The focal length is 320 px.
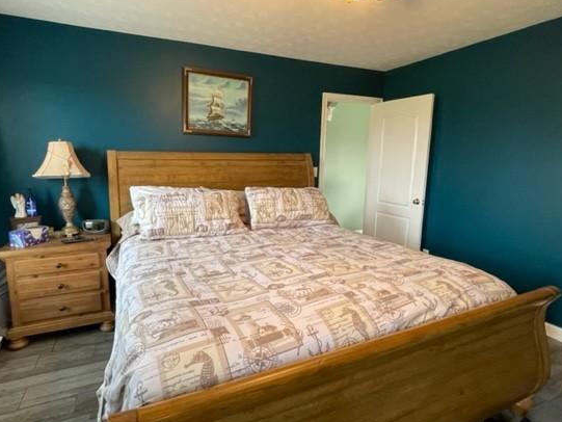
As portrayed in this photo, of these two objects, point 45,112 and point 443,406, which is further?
point 45,112

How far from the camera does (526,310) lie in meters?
1.55

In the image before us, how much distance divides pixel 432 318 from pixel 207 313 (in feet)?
3.13

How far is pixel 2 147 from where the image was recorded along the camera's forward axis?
231 centimetres

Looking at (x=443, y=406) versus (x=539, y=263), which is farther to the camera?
(x=539, y=263)

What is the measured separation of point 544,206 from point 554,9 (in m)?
1.41

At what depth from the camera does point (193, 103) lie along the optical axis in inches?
115

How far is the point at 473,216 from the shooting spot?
3128 mm

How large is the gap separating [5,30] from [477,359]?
3.61 metres

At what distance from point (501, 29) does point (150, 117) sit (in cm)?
303

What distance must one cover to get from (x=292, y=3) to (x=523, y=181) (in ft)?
7.61

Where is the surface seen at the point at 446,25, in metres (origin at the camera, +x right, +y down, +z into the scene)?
(1.28, -1.45, 2.52)

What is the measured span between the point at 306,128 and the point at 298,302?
259 cm

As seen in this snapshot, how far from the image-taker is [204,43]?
2827mm

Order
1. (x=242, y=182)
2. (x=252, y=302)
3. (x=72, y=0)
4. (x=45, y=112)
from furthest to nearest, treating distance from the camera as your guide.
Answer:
(x=242, y=182)
(x=45, y=112)
(x=72, y=0)
(x=252, y=302)

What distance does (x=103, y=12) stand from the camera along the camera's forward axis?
2.19 metres

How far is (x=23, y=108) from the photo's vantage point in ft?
7.68

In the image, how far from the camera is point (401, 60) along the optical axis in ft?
11.3

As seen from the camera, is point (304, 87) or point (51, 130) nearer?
point (51, 130)

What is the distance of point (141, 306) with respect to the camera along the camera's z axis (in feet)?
4.11

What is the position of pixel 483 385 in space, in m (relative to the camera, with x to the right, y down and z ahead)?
(0.88, 0.76, 1.48)

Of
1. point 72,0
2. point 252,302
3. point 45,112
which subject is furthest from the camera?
point 45,112

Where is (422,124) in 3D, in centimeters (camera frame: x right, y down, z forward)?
(142, -88, 328)
